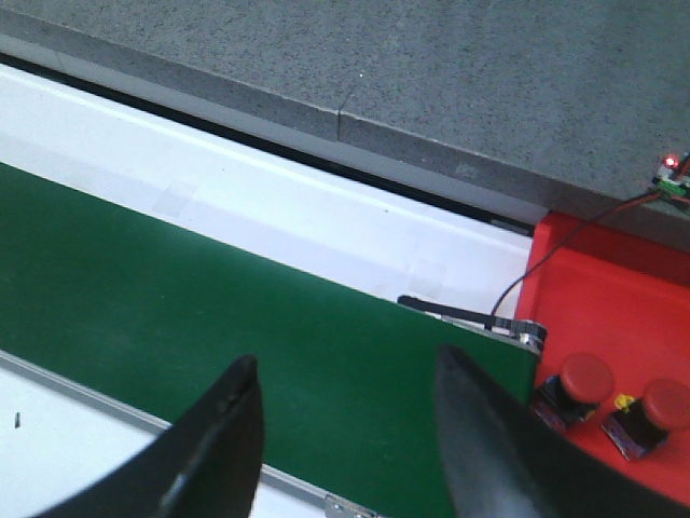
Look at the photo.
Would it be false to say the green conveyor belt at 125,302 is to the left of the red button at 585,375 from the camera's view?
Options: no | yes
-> no
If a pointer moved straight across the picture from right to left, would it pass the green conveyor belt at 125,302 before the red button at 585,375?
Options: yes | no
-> no
